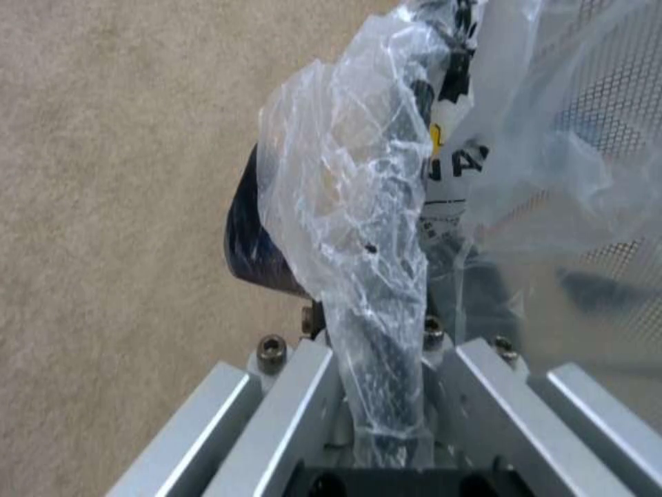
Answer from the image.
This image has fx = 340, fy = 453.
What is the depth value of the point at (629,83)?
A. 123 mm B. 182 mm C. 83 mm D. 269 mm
B.

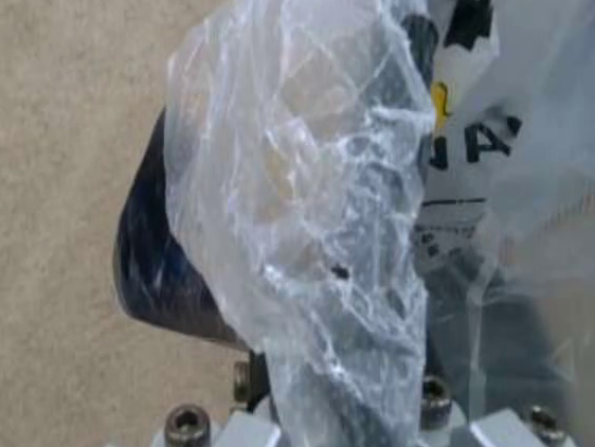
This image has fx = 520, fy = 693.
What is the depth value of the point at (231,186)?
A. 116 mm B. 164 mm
A.

